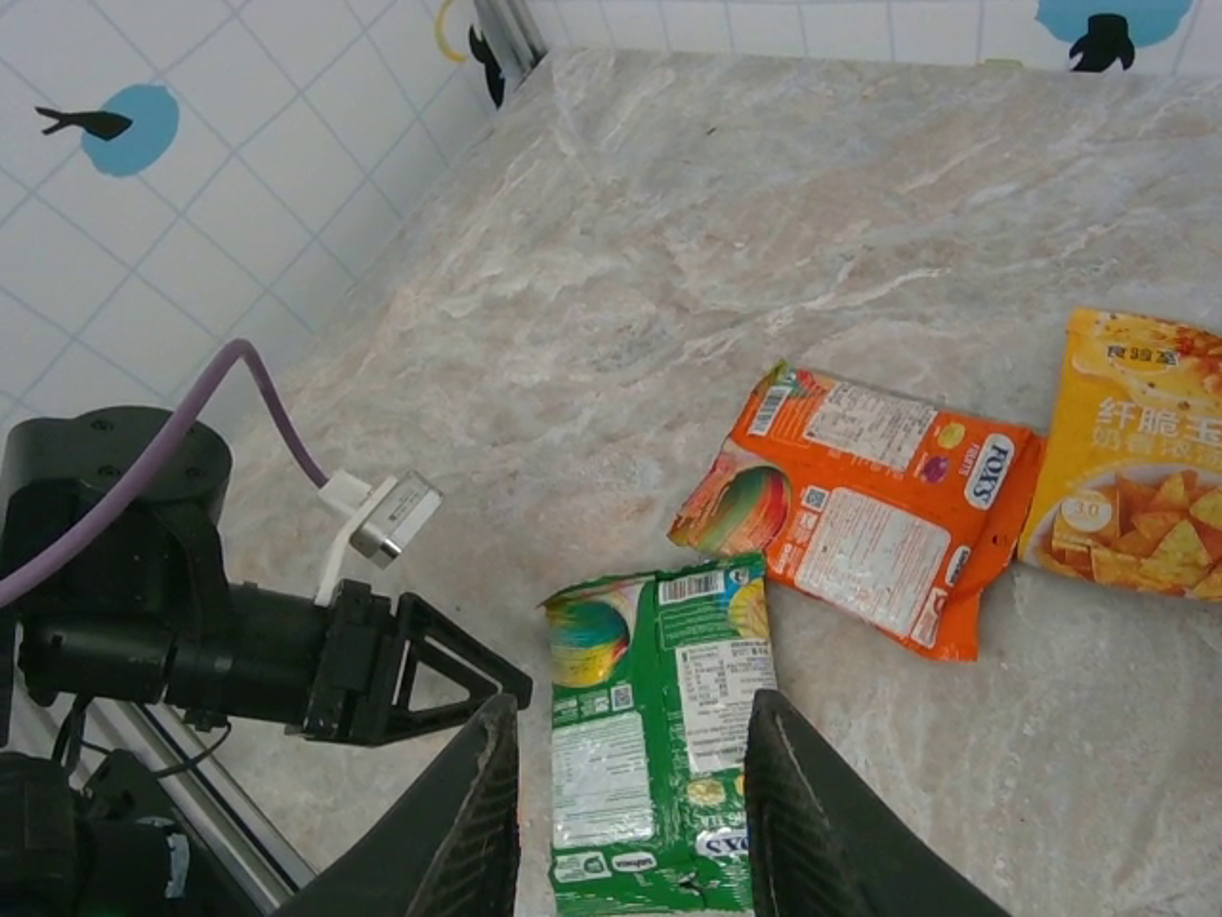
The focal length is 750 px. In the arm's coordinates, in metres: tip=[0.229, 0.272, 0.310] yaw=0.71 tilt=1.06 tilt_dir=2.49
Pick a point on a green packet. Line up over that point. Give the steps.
Green packet: at (669, 669)
Going straight down, the gripper lands at: (868, 877)
Offset right in the image ≈ -0.079 m
Offset up in the image ≈ 0.093 m
Image right, in the arm's axes = (cos(yaw), sin(yaw)) = (cos(0.71), sin(0.71)) = (0.758, 0.652)
Image up, in the arm's axes = (-sin(yaw), cos(yaw)) = (-0.652, 0.758)
Move = offset right * image right + offset up * image up = -0.079 * (0.758, 0.652) + 0.093 * (-0.652, 0.758) = (-0.121, 0.019) m
Goal = tip + move = (0.229, 0.272) + (-0.121, 0.019) = (0.108, 0.291) m
Distance to move = sqrt((-0.121)^2 + 0.019^2) = 0.122 m
Already lined up (within 0.02 m)? 0.122 >= 0.02, so no
